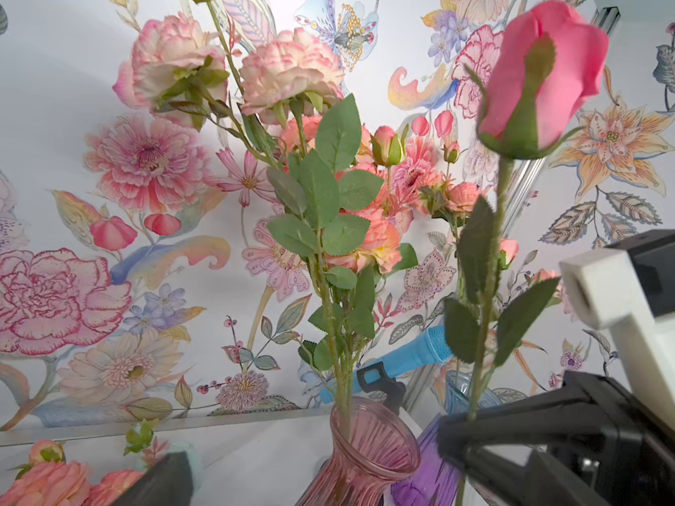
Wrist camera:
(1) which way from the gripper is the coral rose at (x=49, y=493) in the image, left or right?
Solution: left
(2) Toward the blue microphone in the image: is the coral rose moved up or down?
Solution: up
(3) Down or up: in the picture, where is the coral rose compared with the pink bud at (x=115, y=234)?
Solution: down
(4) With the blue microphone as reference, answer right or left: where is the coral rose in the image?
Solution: left
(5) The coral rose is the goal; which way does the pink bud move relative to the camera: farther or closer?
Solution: closer
